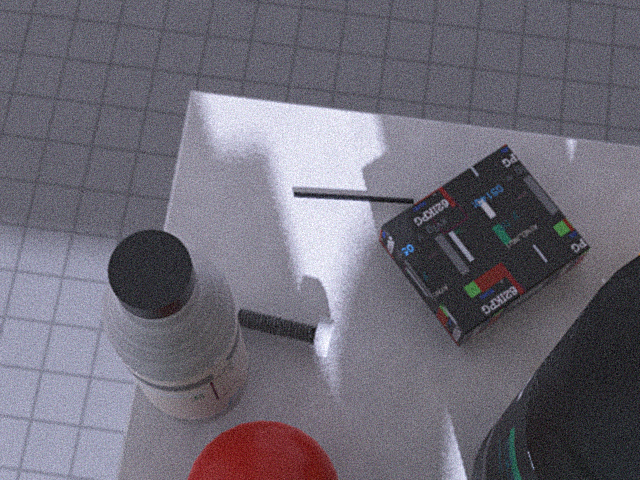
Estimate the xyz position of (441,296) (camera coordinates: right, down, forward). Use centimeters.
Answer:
(5.8, 2.7, 55.3)

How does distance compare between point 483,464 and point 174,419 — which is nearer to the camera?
point 483,464

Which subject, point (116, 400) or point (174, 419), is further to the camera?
point (116, 400)

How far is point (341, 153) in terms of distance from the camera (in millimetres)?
604

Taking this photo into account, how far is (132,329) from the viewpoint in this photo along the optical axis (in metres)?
0.434

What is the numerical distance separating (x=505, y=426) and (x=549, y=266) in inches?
4.90

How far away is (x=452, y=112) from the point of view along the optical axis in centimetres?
139.0

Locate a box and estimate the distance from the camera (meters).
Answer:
(482, 244), 0.561 meters

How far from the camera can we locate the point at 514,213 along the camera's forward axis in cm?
56.7

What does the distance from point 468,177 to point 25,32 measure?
0.984 metres

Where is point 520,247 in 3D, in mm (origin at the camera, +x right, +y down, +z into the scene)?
(97, 4, 561)

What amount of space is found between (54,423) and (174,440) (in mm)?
752

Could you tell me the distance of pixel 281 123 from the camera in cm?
61.0

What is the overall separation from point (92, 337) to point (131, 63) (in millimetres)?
344

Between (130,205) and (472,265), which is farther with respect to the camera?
(130,205)

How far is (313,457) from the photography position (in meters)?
0.499

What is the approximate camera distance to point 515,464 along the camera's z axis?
0.425m

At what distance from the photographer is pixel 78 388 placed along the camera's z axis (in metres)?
1.279
